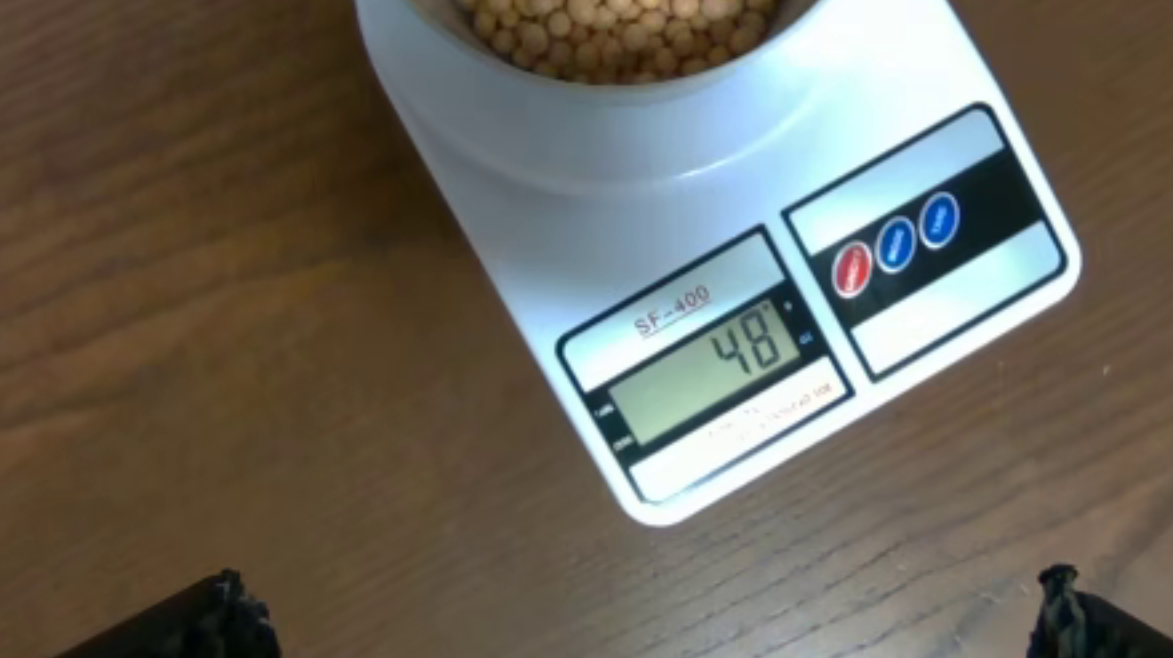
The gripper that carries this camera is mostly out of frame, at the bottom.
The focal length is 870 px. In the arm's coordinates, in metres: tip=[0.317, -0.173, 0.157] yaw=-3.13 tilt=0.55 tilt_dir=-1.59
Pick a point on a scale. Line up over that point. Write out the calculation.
Scale: pixel (766, 238)
Going straight down, the gripper lands at: (642, 504)
Offset right in the image ≈ 0.033 m
Offset up in the image ≈ 0.075 m
Image right, in the arm's axes = (cos(yaw), sin(yaw)) = (cos(-3.13), sin(-3.13)) = (-1.000, -0.012)
Image up, in the arm's axes = (-sin(yaw), cos(yaw)) = (0.012, -1.000)
Move = offset right * image right + offset up * image up = 0.033 * (-1.000, -0.012) + 0.075 * (0.012, -1.000) = (-0.032, -0.075) m
Goal = tip + move = (0.317, -0.173) + (-0.032, -0.075) = (0.285, -0.248) m
Distance to move = sqrt((-0.032)^2 + (-0.075)^2) = 0.082 m
Lined up before the move (within 0.02 m)? 0.082 >= 0.02, so no
